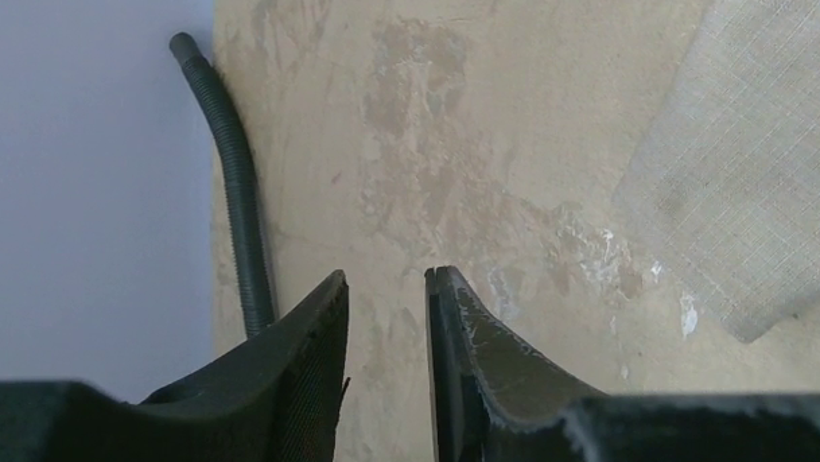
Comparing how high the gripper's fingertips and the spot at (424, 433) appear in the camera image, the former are higher.
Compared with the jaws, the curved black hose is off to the left.
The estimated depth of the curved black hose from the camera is 471 mm.
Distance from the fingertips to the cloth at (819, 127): 150 mm.
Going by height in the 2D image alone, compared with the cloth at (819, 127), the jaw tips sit lower.
